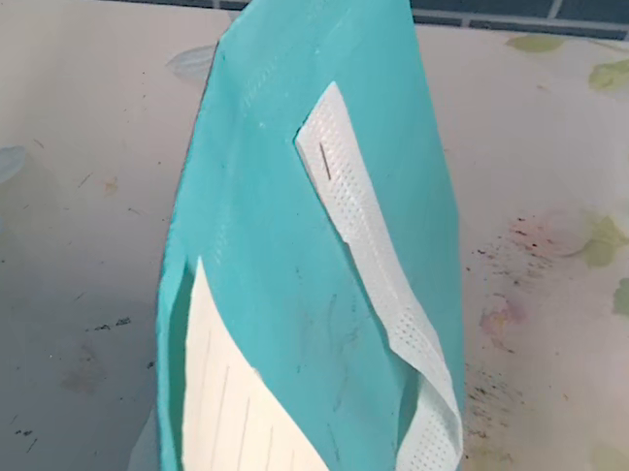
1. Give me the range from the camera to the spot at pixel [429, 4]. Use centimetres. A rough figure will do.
58 centimetres
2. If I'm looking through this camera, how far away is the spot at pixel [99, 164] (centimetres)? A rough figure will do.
43 centimetres
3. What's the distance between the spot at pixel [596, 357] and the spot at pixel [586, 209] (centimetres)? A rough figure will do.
9 centimetres
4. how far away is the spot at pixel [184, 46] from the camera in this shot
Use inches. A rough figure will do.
20 inches
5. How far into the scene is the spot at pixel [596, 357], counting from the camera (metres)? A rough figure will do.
0.38 metres
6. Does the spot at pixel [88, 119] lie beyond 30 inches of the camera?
No
